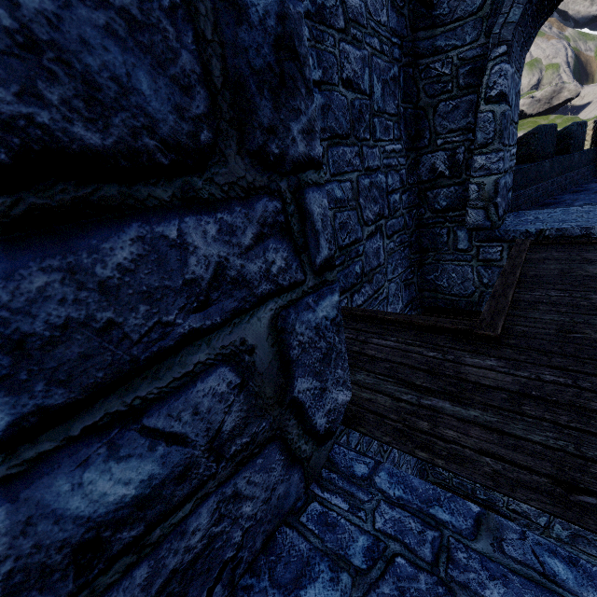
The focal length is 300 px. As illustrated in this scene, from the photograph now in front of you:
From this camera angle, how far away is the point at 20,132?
0.57 metres

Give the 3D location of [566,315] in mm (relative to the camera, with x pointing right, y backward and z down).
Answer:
(2297, -2557, 148)

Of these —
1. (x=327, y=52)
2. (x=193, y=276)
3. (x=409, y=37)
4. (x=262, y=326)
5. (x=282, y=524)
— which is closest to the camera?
(x=193, y=276)

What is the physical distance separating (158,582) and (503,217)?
7.54 metres

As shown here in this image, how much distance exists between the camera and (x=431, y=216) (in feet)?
21.5

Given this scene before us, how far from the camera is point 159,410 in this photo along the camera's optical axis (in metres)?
0.84

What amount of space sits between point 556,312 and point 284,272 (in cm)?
274

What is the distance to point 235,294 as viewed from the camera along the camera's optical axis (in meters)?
1.01

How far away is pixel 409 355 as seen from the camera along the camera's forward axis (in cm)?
238

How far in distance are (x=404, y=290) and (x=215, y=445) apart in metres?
6.32

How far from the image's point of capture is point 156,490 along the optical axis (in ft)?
2.81

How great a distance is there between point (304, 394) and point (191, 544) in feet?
2.15

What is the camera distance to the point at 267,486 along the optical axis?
4.03 ft

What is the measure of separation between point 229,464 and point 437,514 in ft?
3.08

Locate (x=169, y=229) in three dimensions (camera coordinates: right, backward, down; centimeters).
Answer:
(-35, -81, -19)

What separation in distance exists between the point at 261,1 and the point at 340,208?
349cm

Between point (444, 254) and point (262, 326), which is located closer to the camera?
point (262, 326)

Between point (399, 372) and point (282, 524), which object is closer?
point (282, 524)

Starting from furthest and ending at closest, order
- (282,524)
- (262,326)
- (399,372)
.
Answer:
1. (399,372)
2. (282,524)
3. (262,326)

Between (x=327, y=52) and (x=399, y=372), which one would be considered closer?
(x=399, y=372)

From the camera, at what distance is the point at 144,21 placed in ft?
2.36

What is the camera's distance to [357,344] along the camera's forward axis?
2654 millimetres

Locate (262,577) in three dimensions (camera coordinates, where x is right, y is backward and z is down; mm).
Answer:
(-142, -1179, 1103)
